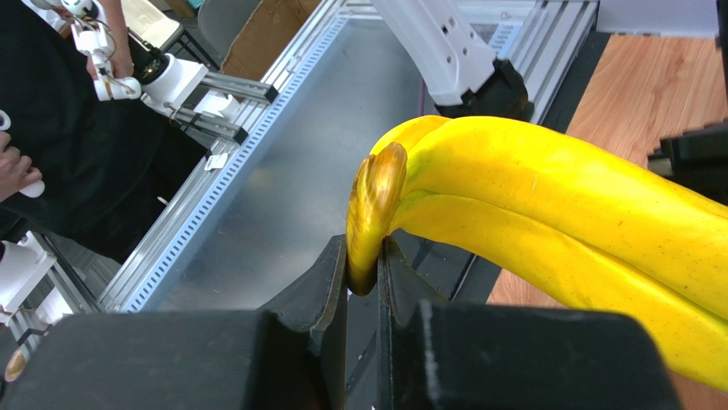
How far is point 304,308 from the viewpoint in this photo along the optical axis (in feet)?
0.26

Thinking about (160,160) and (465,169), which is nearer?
(465,169)

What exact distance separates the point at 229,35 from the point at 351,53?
0.69 meters

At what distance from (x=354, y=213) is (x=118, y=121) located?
906 mm

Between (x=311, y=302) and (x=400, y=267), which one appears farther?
(x=400, y=267)

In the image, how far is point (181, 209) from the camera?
723mm

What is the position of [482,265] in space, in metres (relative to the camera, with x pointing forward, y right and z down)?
(0.451, 0.151, 0.076)

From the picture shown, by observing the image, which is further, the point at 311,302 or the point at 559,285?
the point at 559,285

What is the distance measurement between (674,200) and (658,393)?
12.9 centimetres

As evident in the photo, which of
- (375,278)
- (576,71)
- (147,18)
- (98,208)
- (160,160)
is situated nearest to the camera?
(375,278)

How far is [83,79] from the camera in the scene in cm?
77.1

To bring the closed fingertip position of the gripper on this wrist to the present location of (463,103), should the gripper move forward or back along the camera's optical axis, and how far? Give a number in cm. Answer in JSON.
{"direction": "forward", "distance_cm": 22.2}

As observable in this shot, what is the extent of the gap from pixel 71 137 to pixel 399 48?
70.2 cm

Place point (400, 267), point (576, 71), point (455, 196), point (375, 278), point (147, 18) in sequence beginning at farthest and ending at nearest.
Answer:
point (147, 18)
point (576, 71)
point (455, 196)
point (375, 278)
point (400, 267)

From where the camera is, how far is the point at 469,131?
0.14 meters

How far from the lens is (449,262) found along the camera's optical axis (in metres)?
0.46

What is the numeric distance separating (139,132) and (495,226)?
0.94 meters

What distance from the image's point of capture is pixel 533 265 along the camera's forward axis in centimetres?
15.9

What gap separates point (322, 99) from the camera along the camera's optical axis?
28.14 inches

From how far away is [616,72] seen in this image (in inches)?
19.22

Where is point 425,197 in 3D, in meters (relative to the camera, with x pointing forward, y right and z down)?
(0.151, 0.027, -0.002)

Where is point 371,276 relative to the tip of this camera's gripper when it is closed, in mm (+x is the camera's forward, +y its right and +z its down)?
(-21, 5, 8)

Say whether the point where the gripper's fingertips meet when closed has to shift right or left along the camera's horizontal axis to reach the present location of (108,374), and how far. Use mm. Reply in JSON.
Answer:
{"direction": "left", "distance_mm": 21}

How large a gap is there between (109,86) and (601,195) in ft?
2.29

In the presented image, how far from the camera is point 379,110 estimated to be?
0.64m

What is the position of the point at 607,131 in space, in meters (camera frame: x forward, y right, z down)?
(0.455, 0.311, -0.090)

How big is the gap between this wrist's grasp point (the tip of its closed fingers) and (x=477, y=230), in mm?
55
